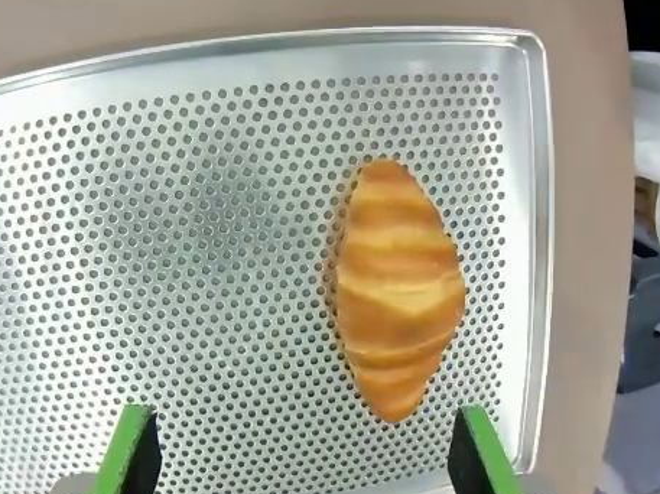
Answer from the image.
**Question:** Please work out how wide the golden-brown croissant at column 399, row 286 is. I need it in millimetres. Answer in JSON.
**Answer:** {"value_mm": 68}

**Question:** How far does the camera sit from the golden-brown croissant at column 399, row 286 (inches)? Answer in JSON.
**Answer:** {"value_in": 9.7}

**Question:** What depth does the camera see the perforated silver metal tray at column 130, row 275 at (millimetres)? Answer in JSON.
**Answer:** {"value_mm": 270}

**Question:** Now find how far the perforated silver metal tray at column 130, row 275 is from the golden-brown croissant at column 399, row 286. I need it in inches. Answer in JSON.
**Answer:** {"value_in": 5.5}

